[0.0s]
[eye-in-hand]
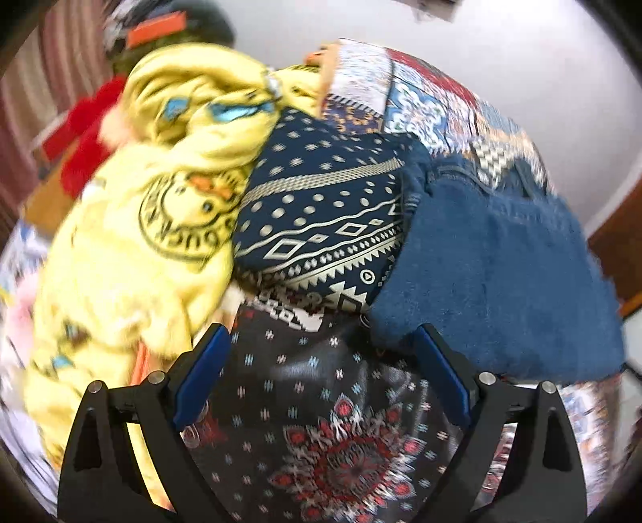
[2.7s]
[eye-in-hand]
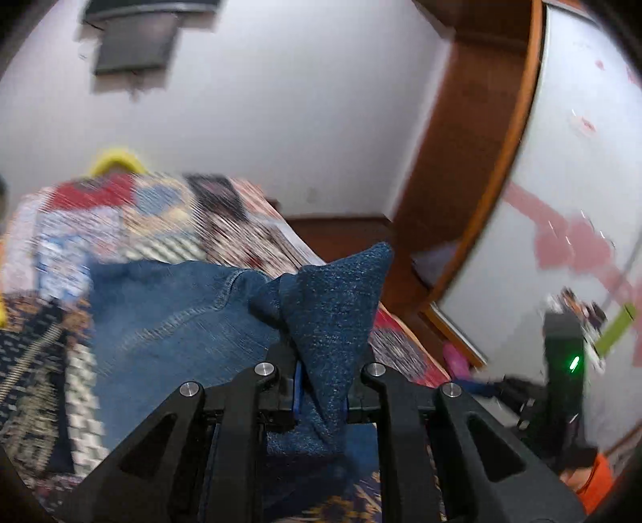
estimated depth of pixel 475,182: 139.6cm
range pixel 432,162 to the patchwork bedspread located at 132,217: 188.3cm
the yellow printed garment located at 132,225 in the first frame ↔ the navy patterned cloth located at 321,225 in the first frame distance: 16.6cm
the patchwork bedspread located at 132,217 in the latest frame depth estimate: 38.5cm
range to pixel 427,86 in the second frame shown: 147.1cm
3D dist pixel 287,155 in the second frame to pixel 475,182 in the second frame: 125.6cm
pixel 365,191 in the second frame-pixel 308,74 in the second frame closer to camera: pixel 308,74 in the second frame
